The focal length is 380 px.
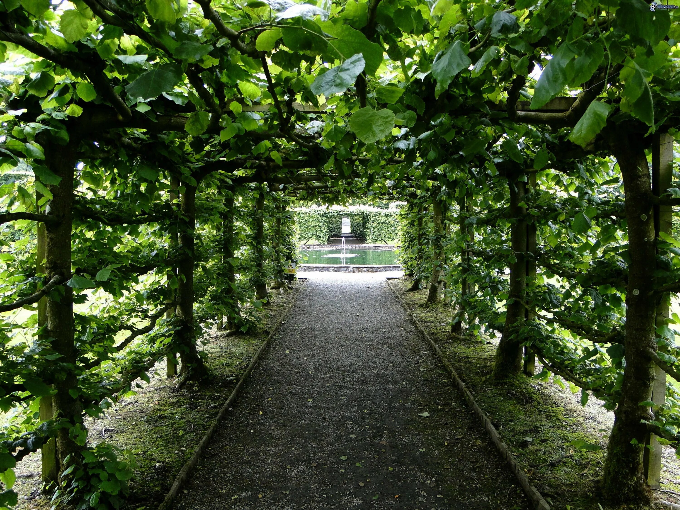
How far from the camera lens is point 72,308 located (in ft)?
7.18

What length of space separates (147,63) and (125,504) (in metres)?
2.39

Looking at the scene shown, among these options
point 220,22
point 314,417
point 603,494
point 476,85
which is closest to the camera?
point 220,22

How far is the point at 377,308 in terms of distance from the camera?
8016 mm

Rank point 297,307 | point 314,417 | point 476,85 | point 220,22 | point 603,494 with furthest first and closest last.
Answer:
point 297,307, point 314,417, point 603,494, point 476,85, point 220,22

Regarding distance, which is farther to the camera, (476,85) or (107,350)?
(107,350)

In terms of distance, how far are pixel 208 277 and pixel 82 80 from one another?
2503mm

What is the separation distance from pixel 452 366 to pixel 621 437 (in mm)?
2259

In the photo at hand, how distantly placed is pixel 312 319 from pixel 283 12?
6.67 m

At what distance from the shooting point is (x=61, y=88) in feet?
5.69

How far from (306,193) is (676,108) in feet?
21.9

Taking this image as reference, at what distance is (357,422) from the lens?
3.29 metres

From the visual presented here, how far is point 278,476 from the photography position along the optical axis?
2568 mm

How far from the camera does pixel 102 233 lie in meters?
2.55

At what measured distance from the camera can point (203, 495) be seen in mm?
2381

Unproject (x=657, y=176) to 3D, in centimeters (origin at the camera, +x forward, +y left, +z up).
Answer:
(214, -181, 45)

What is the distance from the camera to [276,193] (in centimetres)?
780

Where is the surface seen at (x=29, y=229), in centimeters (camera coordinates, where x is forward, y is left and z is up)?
(233, 193, 16)

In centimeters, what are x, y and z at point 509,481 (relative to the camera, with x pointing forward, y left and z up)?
(242, -109, -146)

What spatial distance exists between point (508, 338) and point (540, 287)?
2.31ft

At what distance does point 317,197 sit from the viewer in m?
8.29

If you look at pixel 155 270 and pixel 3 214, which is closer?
pixel 3 214

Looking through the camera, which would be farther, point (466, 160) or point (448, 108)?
point (466, 160)
